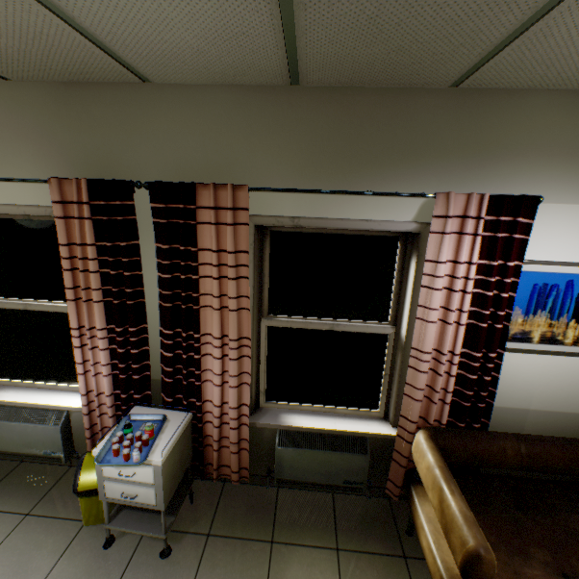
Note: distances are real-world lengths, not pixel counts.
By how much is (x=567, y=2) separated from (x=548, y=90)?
1051 mm

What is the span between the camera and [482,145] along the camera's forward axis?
2063 mm

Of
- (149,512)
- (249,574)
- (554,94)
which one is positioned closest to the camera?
(554,94)

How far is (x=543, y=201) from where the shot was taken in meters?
2.13

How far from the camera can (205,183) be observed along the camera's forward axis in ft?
7.32

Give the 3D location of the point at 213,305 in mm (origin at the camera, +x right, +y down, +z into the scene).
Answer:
(-562, 114, 2273)

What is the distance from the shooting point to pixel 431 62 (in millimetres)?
1623

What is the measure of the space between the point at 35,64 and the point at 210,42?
47.6 inches

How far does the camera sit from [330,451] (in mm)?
2630

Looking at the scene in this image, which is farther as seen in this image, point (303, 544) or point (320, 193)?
point (303, 544)

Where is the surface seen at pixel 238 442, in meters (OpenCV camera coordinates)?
(-0.43, 1.27, 2.57)

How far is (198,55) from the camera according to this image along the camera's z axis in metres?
1.63

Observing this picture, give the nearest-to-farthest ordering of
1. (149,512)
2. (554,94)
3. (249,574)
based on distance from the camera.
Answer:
1. (554,94)
2. (249,574)
3. (149,512)

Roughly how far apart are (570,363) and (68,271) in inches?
153

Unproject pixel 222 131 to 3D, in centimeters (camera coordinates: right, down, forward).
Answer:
(-47, -112, 213)

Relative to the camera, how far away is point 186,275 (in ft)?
7.39

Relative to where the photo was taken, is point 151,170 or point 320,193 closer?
point 320,193

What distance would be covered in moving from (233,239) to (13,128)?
1.84m

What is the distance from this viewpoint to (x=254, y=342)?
2.57 metres

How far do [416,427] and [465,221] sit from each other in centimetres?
162

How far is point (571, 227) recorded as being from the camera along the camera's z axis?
7.10ft

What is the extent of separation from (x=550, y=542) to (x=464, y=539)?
902 millimetres

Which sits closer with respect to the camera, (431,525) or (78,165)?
(431,525)
